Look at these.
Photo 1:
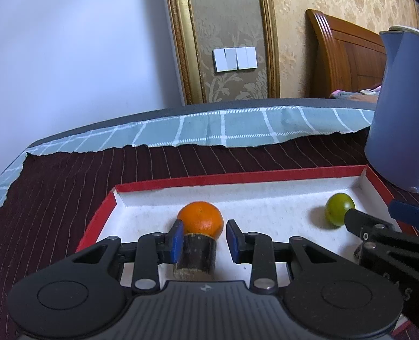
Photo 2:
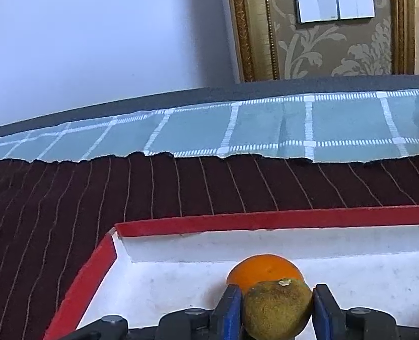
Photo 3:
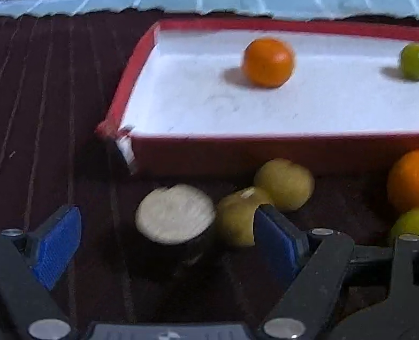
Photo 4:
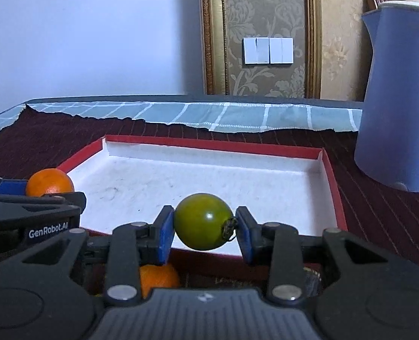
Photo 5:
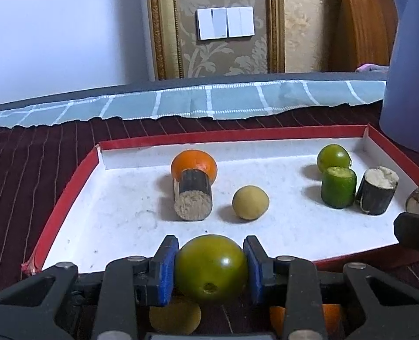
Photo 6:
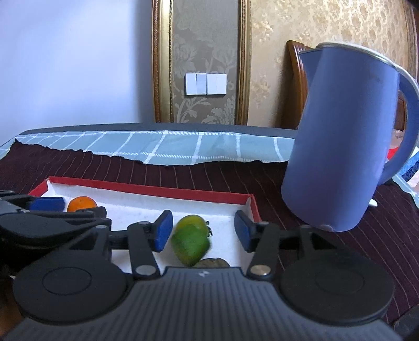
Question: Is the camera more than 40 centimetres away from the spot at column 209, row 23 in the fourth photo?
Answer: yes

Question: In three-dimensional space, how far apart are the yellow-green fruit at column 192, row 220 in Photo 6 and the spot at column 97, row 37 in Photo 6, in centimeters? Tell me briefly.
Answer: It's about 89.9 centimetres.

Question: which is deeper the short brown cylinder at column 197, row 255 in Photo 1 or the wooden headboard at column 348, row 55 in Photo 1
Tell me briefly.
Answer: Looks like the wooden headboard.

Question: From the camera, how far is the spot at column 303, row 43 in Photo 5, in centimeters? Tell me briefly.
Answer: It's roughly 105.1 centimetres from the lens.

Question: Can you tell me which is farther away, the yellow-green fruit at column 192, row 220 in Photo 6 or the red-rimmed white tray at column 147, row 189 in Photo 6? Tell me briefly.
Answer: The red-rimmed white tray is the more distant one.

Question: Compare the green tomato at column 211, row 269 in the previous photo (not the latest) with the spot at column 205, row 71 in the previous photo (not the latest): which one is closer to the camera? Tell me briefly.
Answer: The green tomato at column 211, row 269 in the previous photo (not the latest), I think.

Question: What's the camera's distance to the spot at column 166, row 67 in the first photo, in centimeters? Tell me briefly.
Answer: Its depth is about 73.0 centimetres.

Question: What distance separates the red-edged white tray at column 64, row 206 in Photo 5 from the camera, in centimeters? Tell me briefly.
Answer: Estimated at 25.8 centimetres.

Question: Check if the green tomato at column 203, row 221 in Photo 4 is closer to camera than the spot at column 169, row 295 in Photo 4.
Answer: no

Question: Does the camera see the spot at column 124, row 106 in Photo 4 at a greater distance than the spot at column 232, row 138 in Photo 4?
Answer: yes

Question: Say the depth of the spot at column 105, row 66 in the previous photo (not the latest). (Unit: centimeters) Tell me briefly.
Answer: It's roughly 91.2 centimetres from the lens.

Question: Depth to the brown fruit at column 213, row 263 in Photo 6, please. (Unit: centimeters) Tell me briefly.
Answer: Its depth is about 15.0 centimetres.

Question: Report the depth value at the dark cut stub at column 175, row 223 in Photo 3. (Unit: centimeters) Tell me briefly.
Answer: Approximately 16.8 centimetres.

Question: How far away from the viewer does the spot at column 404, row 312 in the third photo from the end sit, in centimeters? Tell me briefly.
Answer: 4.5 centimetres, roughly.

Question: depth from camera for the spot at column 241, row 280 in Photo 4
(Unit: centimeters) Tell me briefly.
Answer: Maybe 21.3 centimetres.

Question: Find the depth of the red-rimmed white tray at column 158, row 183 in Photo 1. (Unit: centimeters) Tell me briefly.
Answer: The depth is 22.1 centimetres.

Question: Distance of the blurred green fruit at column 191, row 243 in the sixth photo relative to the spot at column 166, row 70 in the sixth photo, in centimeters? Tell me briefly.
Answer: ~69.9 centimetres

